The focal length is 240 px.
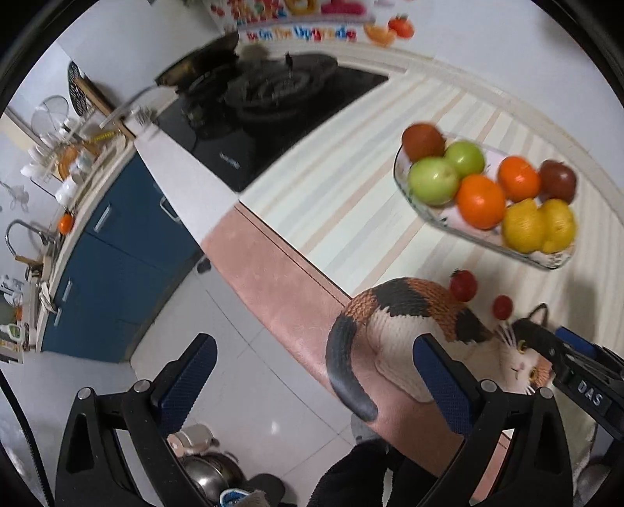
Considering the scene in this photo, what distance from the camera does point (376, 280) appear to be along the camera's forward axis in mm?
254

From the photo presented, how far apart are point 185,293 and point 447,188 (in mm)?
1415

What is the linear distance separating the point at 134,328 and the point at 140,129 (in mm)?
1164

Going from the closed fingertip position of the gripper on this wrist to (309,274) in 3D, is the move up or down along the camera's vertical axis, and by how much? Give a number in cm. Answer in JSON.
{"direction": "up", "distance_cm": 2.4}

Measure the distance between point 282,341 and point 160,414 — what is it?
207mm

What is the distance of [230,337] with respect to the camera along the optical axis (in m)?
1.119

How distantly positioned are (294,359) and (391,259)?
88.3 centimetres

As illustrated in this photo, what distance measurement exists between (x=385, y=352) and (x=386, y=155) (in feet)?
0.857

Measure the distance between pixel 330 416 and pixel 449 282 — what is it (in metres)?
0.916

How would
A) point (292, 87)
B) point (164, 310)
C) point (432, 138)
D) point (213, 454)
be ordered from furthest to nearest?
point (164, 310) > point (213, 454) > point (292, 87) > point (432, 138)

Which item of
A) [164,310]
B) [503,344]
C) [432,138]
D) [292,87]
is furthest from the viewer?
[164,310]

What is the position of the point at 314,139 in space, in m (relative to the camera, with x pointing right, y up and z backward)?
(0.002, 0.203, -0.349)

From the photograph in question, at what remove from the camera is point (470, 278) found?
206mm

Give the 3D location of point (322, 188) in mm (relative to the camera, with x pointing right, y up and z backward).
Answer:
(11, 103, -311)

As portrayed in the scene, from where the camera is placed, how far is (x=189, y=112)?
447 millimetres

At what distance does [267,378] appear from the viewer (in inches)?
39.70

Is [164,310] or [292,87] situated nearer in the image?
[292,87]

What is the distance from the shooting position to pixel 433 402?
194 millimetres

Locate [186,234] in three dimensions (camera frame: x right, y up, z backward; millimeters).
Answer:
(-669, 160, -1128)

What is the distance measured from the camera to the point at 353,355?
9.15 inches

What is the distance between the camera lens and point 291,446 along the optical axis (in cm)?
86.7

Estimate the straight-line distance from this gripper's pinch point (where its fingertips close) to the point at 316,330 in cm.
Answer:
12.5

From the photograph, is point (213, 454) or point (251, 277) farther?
point (213, 454)

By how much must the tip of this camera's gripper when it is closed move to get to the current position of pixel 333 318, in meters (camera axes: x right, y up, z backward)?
(0.021, -0.022, -0.121)

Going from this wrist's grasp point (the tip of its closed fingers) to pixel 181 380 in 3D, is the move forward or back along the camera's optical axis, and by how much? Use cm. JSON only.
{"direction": "back", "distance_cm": 5.9}

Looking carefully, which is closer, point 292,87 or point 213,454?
point 292,87

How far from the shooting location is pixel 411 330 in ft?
0.743
